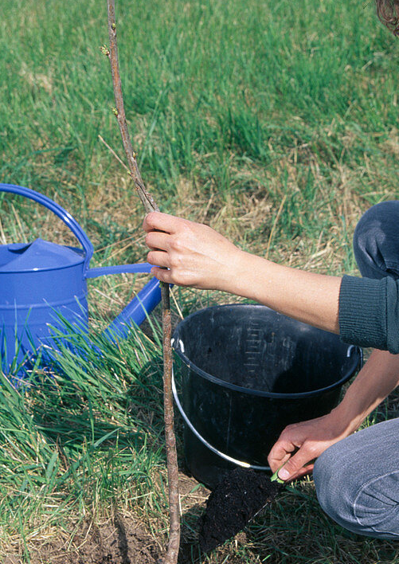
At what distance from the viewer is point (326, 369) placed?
7.48ft

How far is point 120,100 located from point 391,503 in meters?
1.04

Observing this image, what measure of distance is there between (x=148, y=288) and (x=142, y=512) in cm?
89

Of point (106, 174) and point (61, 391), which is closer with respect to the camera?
point (61, 391)

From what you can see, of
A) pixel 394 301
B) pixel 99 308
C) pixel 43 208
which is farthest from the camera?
pixel 43 208

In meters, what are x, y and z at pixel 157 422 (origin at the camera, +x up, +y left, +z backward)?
(-0.47, 0.14, -2.39)

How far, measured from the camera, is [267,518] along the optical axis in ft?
6.74

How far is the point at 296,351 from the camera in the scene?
2336mm

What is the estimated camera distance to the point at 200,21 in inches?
197

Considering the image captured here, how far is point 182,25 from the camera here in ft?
16.2

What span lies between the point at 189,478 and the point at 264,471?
26 cm

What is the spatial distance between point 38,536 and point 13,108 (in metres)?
2.69

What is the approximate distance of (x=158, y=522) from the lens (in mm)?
2046

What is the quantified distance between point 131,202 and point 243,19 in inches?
81.1

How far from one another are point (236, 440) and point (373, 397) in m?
0.41

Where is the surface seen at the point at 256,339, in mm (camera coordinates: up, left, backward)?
(-190, -185, -2369)

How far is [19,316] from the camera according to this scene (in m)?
2.56

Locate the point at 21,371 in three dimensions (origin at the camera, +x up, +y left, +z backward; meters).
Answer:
(-0.32, 0.64, -2.59)

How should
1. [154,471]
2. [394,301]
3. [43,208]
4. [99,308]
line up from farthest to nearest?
[43,208], [99,308], [154,471], [394,301]

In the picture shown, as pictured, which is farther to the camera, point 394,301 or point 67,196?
point 67,196

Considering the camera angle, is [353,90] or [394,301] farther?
[353,90]

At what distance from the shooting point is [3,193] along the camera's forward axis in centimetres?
361

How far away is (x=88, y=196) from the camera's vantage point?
3664 millimetres
